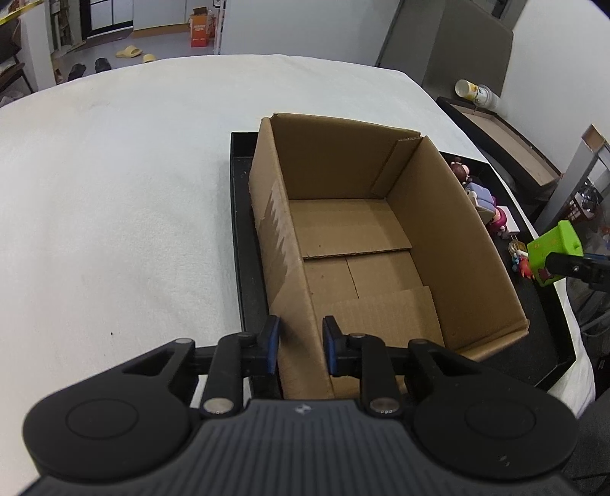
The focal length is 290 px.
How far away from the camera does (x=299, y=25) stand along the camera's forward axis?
1.145 metres

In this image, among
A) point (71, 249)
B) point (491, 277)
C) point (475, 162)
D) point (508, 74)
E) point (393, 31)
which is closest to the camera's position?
point (491, 277)

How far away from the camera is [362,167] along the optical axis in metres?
0.247

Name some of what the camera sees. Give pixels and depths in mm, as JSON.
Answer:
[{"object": "cardboard box", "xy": [450, 229], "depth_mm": 212}]

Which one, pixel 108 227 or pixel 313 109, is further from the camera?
pixel 313 109

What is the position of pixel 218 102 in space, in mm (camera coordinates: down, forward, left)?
(-230, 369, 126)

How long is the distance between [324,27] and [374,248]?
1.543 m

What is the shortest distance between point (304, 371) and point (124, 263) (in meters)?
0.180

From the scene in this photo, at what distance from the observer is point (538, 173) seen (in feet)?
1.900

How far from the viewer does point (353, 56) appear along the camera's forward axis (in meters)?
1.358

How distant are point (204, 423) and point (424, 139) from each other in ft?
0.859

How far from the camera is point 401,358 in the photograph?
3.66 inches

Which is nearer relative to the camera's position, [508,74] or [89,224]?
[89,224]

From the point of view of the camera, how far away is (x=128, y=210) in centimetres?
23.8

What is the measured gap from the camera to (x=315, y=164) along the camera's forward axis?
0.236 metres

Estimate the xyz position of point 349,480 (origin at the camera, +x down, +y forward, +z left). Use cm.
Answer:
(3.9, 3.8, -0.8)

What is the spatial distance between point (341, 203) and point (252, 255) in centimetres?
10.1

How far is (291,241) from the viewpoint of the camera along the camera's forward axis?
147mm
